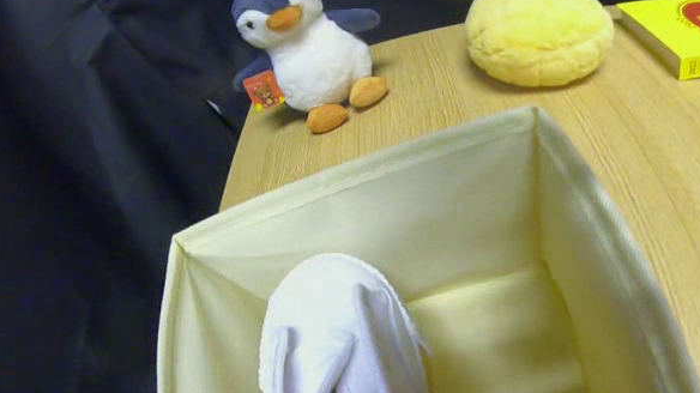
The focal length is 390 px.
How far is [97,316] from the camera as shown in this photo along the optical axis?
0.59m

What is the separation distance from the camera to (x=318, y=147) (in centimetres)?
46.5

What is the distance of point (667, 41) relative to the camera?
0.31 m

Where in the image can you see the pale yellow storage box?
[627, 339]

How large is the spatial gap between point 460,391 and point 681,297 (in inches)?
7.31

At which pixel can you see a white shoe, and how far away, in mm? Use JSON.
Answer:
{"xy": [339, 357], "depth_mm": 123}

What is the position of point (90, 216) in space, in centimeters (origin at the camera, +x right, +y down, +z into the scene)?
(-50.4, 2.2, 63.9)

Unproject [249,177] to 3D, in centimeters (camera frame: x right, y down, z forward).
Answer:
(-13.0, -3.0, 49.8)

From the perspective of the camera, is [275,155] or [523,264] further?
[275,155]

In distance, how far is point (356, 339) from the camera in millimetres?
130

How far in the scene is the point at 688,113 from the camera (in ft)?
0.94

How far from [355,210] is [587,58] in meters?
0.31

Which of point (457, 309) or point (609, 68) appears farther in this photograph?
point (609, 68)

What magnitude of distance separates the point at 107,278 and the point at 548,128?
76.5 centimetres

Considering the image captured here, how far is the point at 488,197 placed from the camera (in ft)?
0.66

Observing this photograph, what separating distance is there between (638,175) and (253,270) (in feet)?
1.06

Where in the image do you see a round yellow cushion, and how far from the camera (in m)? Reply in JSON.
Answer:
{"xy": [538, 32], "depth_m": 0.311}

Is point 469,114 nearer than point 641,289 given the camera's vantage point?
No

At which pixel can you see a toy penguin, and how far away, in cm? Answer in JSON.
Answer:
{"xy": [306, 52], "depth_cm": 40.9}

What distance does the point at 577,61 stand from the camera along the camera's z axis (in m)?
0.32

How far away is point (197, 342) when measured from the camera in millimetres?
197
